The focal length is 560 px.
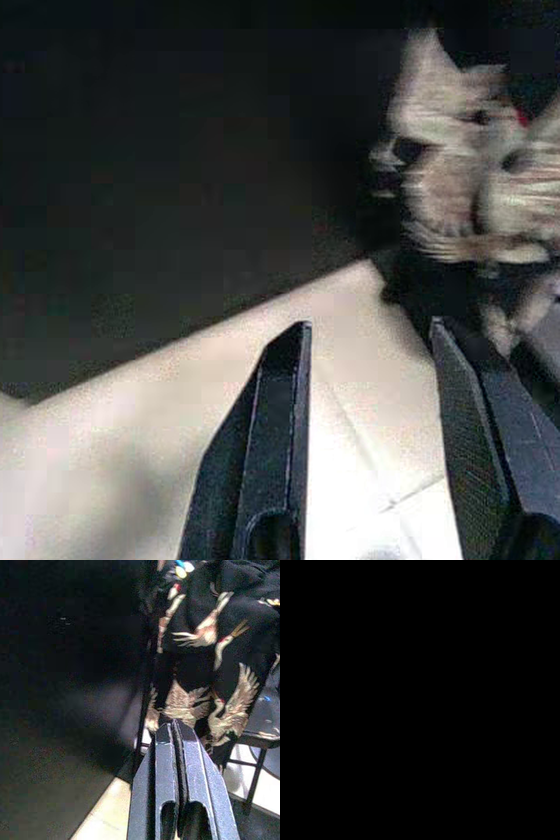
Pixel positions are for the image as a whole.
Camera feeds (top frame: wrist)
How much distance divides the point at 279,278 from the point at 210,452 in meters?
0.749

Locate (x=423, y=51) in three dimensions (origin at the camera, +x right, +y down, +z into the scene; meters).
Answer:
(0.094, -0.149, 0.355)

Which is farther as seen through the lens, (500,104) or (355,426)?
(355,426)

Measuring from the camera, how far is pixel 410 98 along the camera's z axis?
0.382 meters

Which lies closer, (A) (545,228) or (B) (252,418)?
(B) (252,418)

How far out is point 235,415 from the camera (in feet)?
0.268

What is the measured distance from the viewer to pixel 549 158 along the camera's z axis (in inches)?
12.03

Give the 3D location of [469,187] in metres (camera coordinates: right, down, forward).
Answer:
(0.135, -0.066, 0.388)

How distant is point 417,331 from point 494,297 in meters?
0.440

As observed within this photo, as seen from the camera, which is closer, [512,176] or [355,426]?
[512,176]

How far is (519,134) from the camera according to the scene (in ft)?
1.022

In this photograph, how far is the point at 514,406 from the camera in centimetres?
7.8

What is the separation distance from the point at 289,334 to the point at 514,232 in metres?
0.292

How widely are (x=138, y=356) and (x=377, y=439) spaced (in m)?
0.371

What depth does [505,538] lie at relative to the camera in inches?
2.70

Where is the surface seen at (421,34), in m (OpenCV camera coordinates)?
(0.091, -0.159, 0.350)

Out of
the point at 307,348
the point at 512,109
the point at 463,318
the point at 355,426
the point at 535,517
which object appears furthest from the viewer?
the point at 355,426

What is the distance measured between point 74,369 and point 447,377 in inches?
31.71

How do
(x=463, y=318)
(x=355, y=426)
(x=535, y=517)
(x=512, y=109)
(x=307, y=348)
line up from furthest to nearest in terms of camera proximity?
(x=355, y=426) > (x=463, y=318) > (x=512, y=109) > (x=307, y=348) > (x=535, y=517)

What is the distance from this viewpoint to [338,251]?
82.1 centimetres

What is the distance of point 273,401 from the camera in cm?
8.2

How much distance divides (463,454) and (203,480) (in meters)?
0.040

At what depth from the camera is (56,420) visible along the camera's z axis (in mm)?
847
